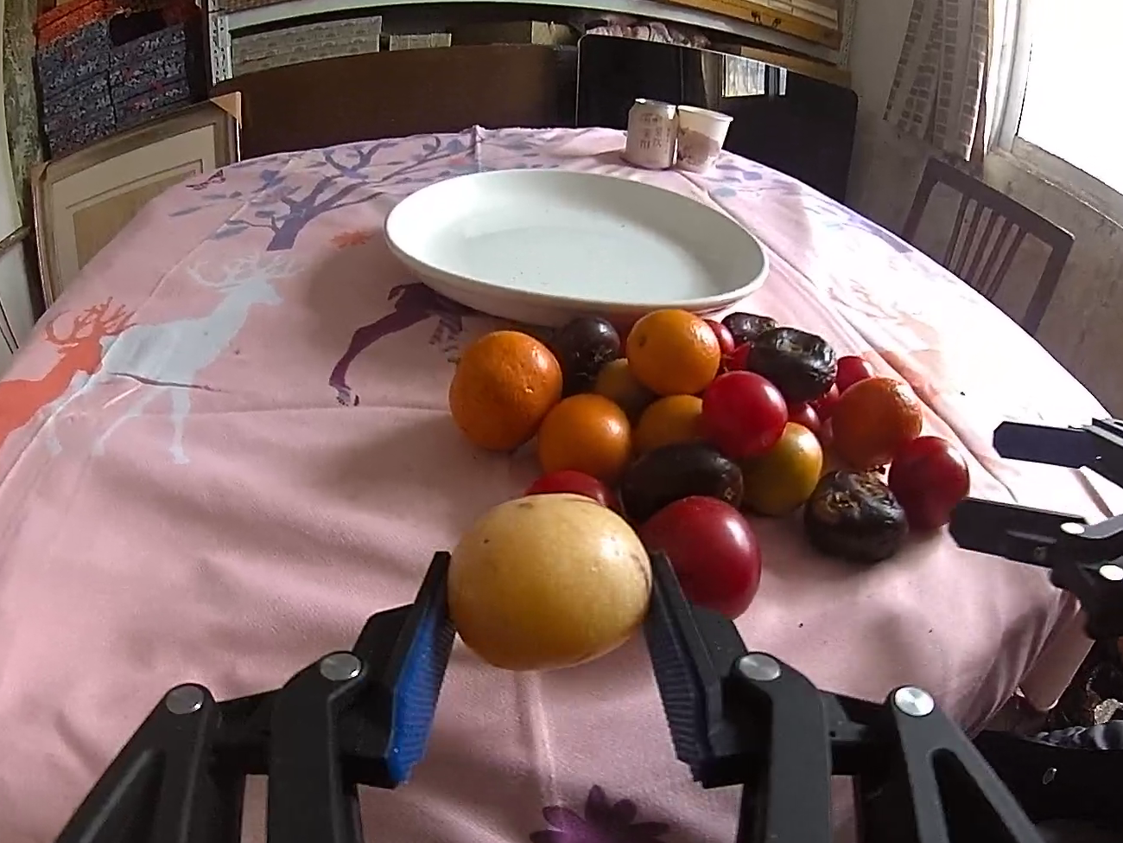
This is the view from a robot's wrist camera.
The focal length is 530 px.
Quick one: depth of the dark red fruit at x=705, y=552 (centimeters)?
14.1 cm
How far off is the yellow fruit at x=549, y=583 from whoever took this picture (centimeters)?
9.5 cm
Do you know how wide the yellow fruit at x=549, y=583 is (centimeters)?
4.1 cm
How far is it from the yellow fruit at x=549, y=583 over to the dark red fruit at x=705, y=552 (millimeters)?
63 mm
